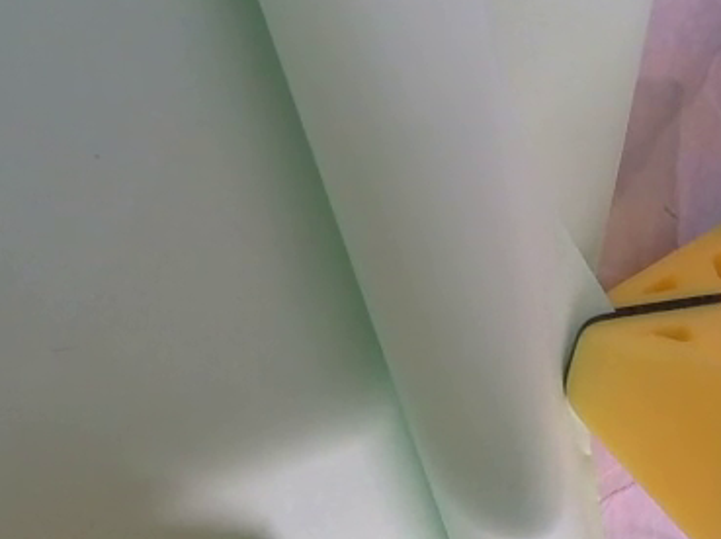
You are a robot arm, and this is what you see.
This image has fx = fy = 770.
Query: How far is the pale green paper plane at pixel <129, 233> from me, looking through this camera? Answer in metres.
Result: 0.07 m
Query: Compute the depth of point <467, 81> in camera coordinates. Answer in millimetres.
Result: 77 mm
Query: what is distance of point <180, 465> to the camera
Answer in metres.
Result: 0.08 m
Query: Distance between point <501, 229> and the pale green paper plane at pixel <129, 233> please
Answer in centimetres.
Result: 4 cm
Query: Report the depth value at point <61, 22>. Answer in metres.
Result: 0.06 m
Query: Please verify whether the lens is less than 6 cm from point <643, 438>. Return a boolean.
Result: False
